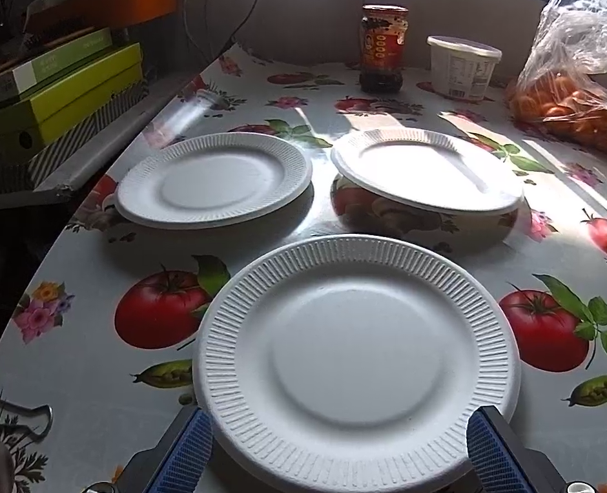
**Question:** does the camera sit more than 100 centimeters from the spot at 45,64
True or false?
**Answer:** false

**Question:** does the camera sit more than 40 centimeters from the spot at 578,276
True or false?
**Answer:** false

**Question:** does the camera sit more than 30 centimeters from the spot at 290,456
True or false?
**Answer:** false

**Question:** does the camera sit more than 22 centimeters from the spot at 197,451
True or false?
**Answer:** false

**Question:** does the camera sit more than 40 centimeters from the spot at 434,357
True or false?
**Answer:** false

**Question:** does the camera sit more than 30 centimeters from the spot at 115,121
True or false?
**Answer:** true

